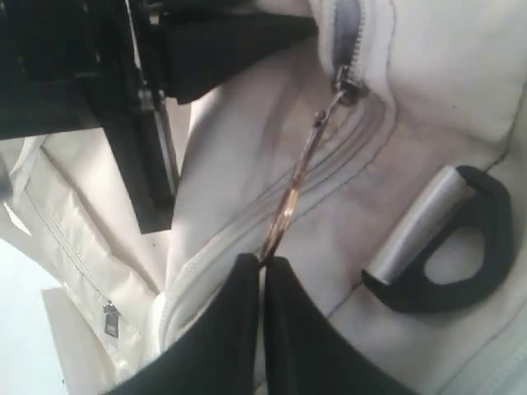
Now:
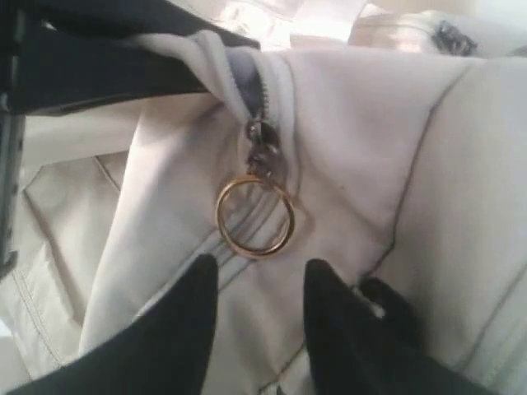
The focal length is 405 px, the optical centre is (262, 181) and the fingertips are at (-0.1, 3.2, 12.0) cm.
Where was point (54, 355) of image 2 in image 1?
[101, 292]
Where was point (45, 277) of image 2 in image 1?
[77, 222]
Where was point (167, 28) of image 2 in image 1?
out of view
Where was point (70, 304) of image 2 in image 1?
[106, 242]
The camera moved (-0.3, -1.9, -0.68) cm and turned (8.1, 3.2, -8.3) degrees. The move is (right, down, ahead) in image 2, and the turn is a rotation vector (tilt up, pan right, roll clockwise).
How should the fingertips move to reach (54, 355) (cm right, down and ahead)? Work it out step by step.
Match in image 1: (101, 292)
Lens distortion: small
With the camera's turn undone = (101, 292) rotated by (-8.1, -3.2, 8.3) degrees = (46, 332)
Shift in y = 332 - 355 = -23 px
Pixels from centre = 332 - 181 = 151 px
Depth = (focal length * move down - pixels from centre * move ahead) / shift = (405 * (-1.9) - 151 * (-0.68)) / (-23) = (-769.5 - (-102.68)) / (-23) = -666.82 / (-23) = 29.0 cm
Right of the camera ≈ -14.7 cm
Down from the camera ≈ 12.3 cm
From the fingertips = (right, down, depth) - fingertips = (-14.7, 12.3, 29.0) - (-0.1, 3.2, 12.0) = (-14.6, 9.1, 17.0) cm
Would closing now pinch that exact spot? no
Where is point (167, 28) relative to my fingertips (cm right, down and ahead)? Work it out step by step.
Match in image 1: out of view, so can't triangulate
Estimated depth ≈ 12.0 cm
Right of the camera = (x - centre x) * depth / focal length = (167 - 262) * 12.0 / 405 = -2.8 cm
Down from the camera = (y - centre y) * depth / focal length = (28 - 181) * 12.0 / 405 = -4.5 cm
From the fingertips = (right, down, depth) - fingertips = (-2.8, -4.5, 12.0) - (-0.1, 3.2, 12.0) = (-2.7, -7.7, 0.0) cm
Would closing now pinch that exact spot? no
